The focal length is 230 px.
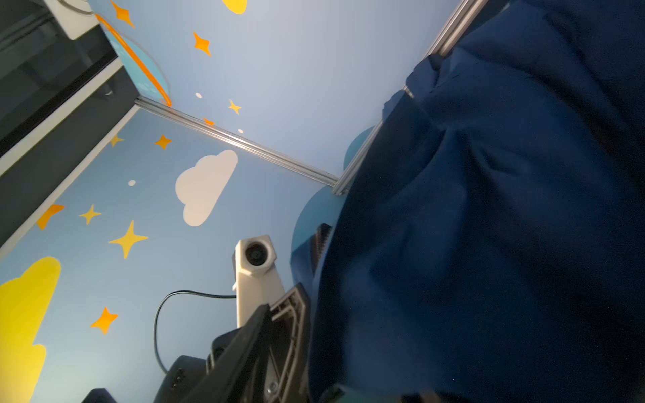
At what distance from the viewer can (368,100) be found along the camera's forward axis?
0.62 metres

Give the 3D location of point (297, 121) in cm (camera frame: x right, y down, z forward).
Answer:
(-8.8, -20.1, 76.0)

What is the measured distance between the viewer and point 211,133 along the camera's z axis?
932mm

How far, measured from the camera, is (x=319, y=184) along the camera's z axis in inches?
38.99

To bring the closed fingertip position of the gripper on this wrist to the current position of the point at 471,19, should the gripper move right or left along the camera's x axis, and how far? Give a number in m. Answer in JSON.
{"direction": "right", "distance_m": 0.253}

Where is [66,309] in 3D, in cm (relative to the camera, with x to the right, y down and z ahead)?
(-70.6, 32.3, 62.1)

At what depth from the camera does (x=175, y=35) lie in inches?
24.53

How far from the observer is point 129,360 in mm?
612

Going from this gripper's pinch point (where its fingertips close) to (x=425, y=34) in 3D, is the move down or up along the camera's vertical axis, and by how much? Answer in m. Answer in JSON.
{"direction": "up", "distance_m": 0.337}

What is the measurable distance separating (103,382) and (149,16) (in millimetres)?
899

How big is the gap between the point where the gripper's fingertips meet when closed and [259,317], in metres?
0.03

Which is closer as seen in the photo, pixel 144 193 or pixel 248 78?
pixel 248 78

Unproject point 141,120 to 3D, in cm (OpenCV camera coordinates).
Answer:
(-73.1, -24.2, 90.3)

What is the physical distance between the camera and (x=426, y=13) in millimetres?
432

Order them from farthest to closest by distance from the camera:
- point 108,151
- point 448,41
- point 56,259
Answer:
point 108,151, point 56,259, point 448,41

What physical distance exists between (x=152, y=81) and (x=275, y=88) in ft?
1.60

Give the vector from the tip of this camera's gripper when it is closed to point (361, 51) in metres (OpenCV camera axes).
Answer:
(0.088, -0.337, 0.427)

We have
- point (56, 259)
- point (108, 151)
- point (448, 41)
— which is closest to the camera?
point (448, 41)

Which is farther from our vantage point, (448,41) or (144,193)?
(144,193)

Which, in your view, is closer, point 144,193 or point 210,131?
point 144,193

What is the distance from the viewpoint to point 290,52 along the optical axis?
22.50 inches

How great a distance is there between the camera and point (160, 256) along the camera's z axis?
0.73 metres

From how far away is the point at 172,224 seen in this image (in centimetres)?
77.8

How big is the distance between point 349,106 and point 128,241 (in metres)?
0.80

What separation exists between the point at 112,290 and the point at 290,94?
75.3cm

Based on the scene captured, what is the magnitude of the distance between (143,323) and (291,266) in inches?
31.44

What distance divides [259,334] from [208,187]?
876mm
